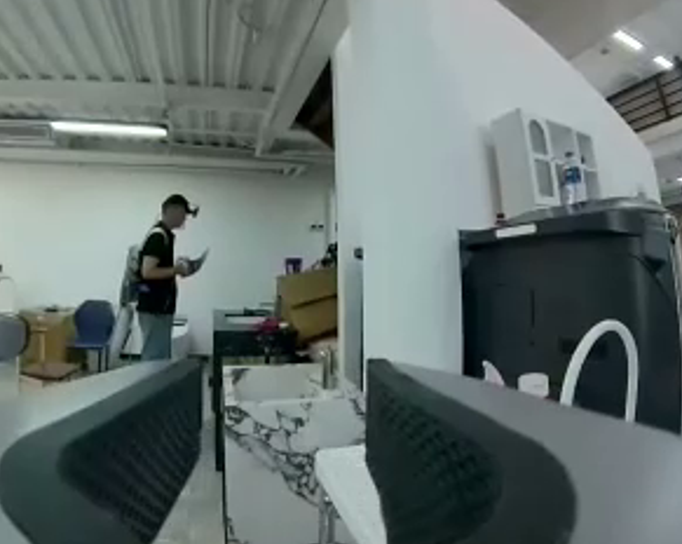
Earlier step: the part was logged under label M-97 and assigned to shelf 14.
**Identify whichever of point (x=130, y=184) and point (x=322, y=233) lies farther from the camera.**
point (x=322, y=233)

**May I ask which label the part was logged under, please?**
The part was logged under label M-97.

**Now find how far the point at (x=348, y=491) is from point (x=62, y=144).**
about 4.74 m

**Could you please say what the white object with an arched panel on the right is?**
It looks like a small white cabinet with little compartments.

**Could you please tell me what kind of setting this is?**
An indoor workshop or storage-like room

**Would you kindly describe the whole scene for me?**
Two dark gripper jaws frame an indoor space with white walls and a ribbed ceiling. On the left, a person in a dark cap and dark top stands looking at something in their hands, near a blue chair and cardboard boxes. On the right, a large black bin-like container stands by a white wall, with a clear bottle and a small white cabinet near its top.

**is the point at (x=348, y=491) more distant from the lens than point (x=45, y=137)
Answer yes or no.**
no

